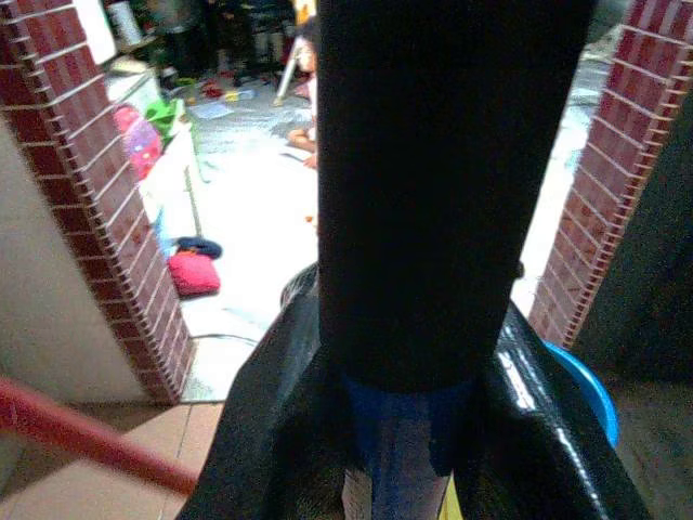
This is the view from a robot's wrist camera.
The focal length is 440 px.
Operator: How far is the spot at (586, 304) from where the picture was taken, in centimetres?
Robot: approx. 89.2 cm
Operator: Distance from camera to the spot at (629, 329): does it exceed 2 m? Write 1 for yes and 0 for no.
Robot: 0
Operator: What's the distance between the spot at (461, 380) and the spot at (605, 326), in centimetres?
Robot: approx. 102.6 cm
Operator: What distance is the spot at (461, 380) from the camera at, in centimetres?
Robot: approx. 6.0 cm
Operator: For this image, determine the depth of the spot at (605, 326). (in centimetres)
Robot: approx. 92.5 cm
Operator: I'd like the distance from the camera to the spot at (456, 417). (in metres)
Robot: approx. 0.063 m
